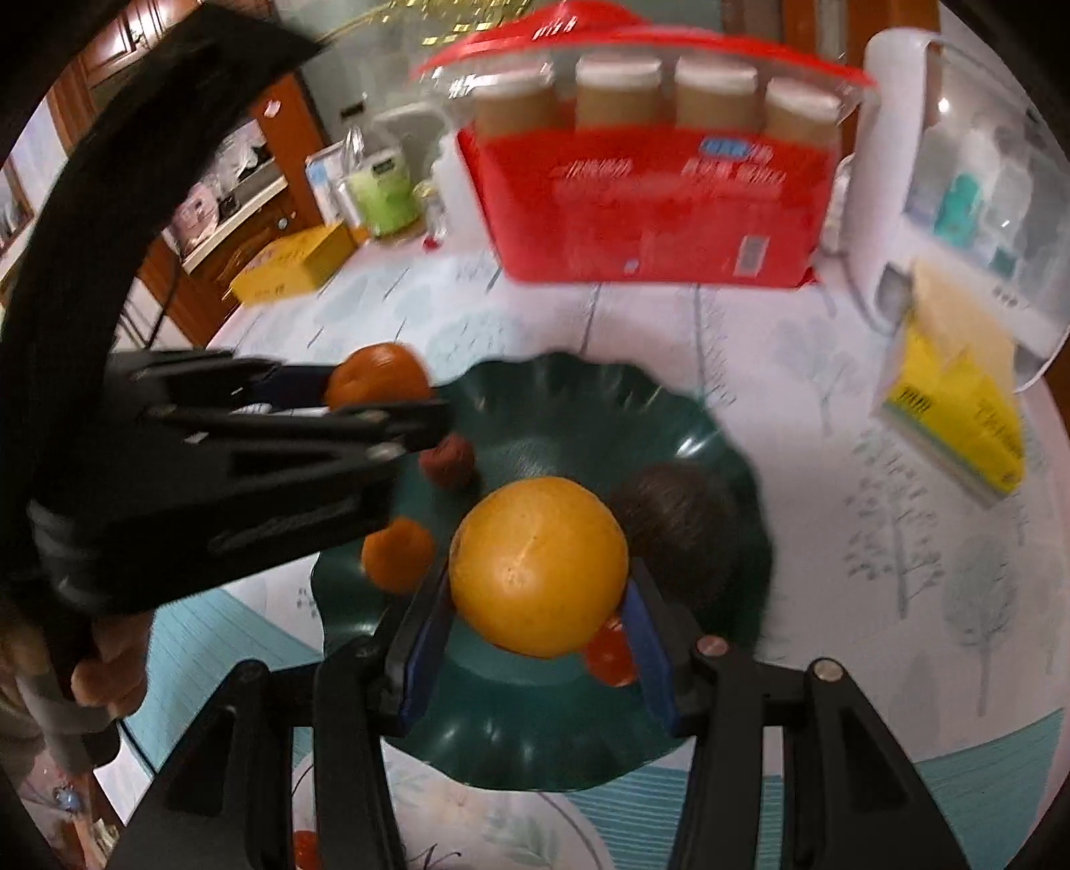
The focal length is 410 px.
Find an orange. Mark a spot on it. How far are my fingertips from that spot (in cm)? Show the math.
Where the fingertips would meet: at (540, 573), depth: about 12.9 cm
Orange: at (538, 565), depth: about 9.6 cm
Ahead = object depth - fingertip depth = 9.6 - 12.9 = -3.3 cm
Right of the fingertips: about -0.1 cm
Down from the fingertips: about -1.1 cm
Distance = sqrt(ahead^2 + right^2 + down^2) = sqrt((-3.3)^2 + (-0.1)^2 + (-1.1)^2) = 3.5 cm
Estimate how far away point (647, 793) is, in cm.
14.1
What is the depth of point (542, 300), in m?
0.326
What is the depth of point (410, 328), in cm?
33.7
